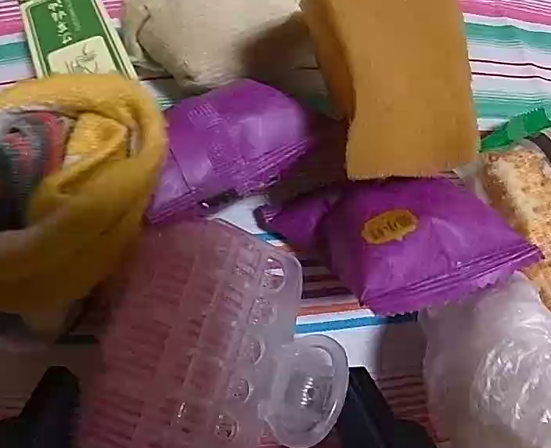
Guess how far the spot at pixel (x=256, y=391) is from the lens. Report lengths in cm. 10.7
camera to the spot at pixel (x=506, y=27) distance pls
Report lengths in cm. 20.6
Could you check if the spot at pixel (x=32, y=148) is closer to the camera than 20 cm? yes
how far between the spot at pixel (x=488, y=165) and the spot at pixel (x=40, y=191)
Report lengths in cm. 13.6
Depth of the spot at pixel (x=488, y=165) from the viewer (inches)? 6.0
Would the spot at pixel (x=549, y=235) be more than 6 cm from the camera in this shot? yes
